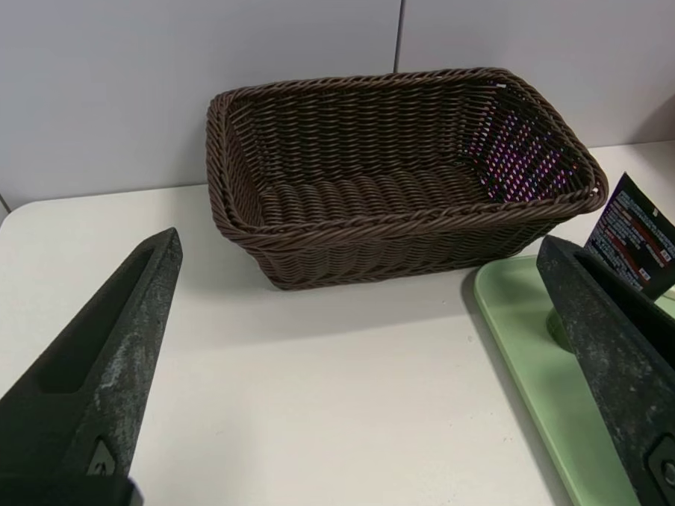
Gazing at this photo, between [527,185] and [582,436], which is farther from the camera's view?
[527,185]

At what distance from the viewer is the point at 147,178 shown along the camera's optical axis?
0.496 metres

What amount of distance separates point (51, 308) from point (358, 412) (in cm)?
27.1

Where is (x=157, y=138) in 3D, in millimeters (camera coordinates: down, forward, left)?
(-112, 466, 176)

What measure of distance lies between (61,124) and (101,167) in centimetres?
5.6

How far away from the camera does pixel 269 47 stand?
42.3 centimetres

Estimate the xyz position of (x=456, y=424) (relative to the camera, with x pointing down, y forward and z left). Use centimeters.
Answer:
(11.8, 33.2, -8.2)

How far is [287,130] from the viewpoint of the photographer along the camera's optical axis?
465mm

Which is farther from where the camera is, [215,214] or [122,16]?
[122,16]

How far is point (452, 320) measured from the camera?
0.394m

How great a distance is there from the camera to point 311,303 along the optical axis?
403 mm

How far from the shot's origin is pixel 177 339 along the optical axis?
37.6 centimetres

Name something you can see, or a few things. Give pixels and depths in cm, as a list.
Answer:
- black tube (639, 239): 30.8 cm

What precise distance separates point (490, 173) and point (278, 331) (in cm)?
26.9

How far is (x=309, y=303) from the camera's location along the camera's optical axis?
40.3cm

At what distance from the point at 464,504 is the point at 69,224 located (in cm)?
42.6

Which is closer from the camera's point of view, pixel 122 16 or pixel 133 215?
pixel 122 16

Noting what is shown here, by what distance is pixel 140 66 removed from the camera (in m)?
0.414
